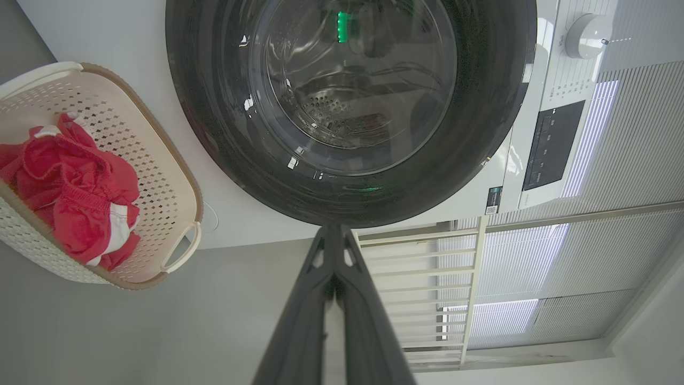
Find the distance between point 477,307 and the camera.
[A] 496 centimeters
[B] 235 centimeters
[B] 235 centimeters
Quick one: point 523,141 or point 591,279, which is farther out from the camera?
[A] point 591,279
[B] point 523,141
[A] point 591,279
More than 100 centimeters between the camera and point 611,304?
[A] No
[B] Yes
[B] Yes
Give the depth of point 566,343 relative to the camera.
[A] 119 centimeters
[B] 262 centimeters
[B] 262 centimeters
